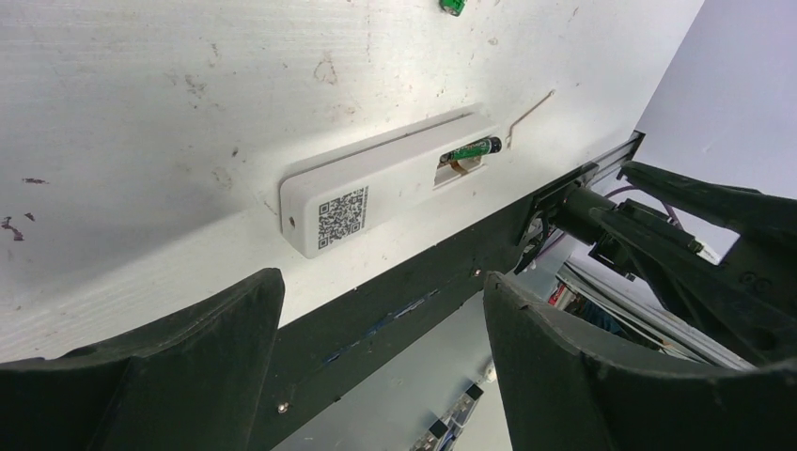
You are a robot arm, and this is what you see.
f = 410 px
- State the lateral offset of the dark battery @ 488,146 with respect to the gripper tips. Use inches.
- Right: 2.3 inches
- What distance along the pointing axis separates the jaws from the dark battery @ 488,146 (inches)?
- About 4.5 inches
